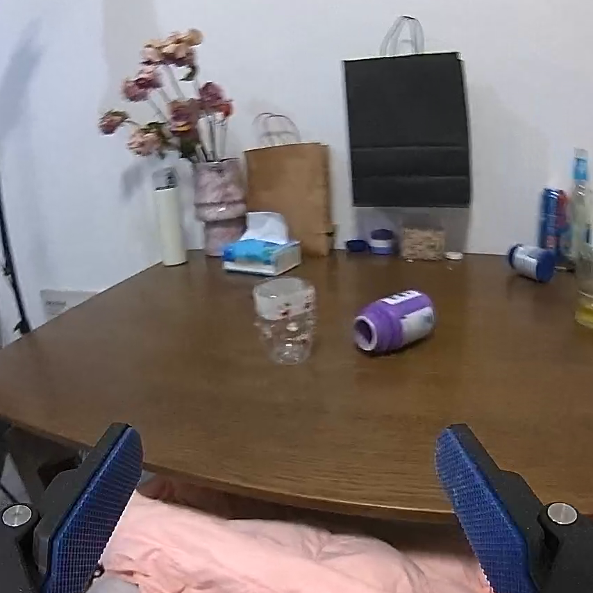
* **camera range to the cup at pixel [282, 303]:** 467 mm
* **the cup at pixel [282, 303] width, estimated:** 68 mm
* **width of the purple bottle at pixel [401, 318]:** 62 mm
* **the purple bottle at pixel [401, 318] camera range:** 489 mm
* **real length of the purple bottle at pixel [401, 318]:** 105 mm
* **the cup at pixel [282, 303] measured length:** 104 mm
